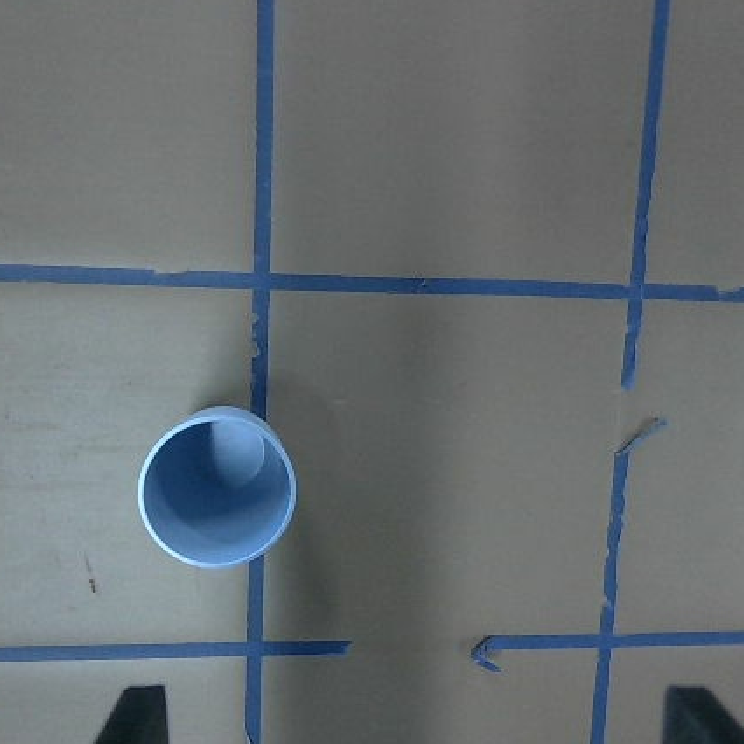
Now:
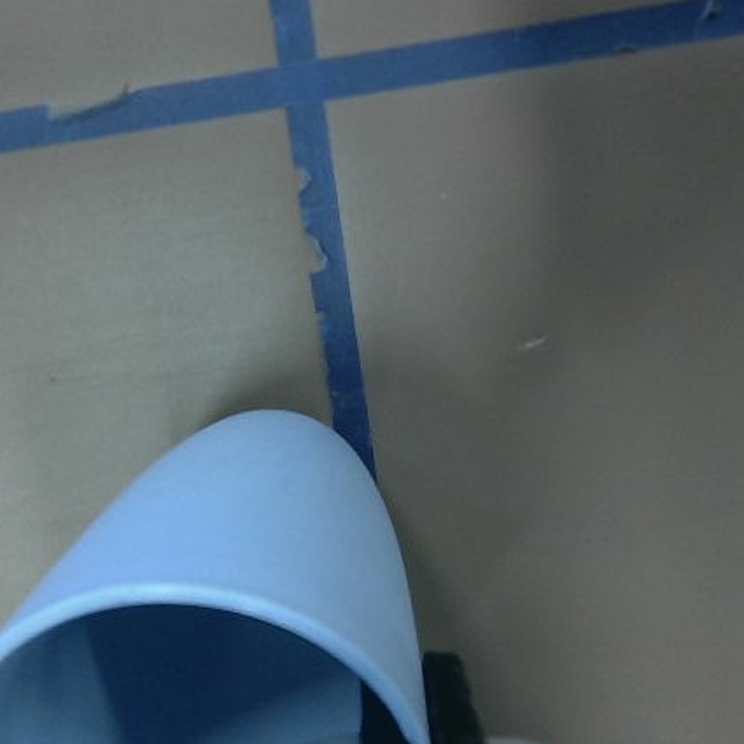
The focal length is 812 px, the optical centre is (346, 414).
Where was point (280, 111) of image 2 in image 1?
[250, 290]
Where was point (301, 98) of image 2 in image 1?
[260, 287]
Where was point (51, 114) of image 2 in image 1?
[155, 273]
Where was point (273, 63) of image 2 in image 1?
[251, 271]
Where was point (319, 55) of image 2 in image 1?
[270, 271]
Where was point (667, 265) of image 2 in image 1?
[398, 378]
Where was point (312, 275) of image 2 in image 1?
[252, 357]
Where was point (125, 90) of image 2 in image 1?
[188, 269]
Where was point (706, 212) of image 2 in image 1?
[415, 360]
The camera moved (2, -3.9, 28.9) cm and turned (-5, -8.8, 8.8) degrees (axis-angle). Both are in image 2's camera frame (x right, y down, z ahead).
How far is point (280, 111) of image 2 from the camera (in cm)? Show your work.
Same point in image 1: (250, 290)
Lens distortion: small
With the camera's turn undone = (250, 290) rotated by (5, 8.8, -8.8) degrees = (351, 225)
Disparity in y = 225 - 111 = 114 px
Pixels from centre = 225 - 414 = -189 px
Depth = (focal length × move down - pixels from centre × move ahead) / disparity = (812 × (-3.9) - (-189) × 28.9) / 114 = (-3166.8 - (-5462.1)) / 114 = 2295.3 / 114 = 20.1 cm
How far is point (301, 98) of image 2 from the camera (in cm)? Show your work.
Same point in image 1: (260, 287)
Lens distortion: small
With the camera's turn undone = (260, 287) rotated by (5, 8.8, -8.8) degrees = (360, 220)
Disparity in y = 220 - 98 = 122 px
Pixels from centre = 220 - 414 = -194 px
Depth = (focal length × move down - pixels from centre × move ahead) / disparity = (812 × (-3.9) - (-194) × 28.9) / 122 = (-3166.8 - (-5606.6)) / 122 = 2439.8 / 122 = 20.0 cm
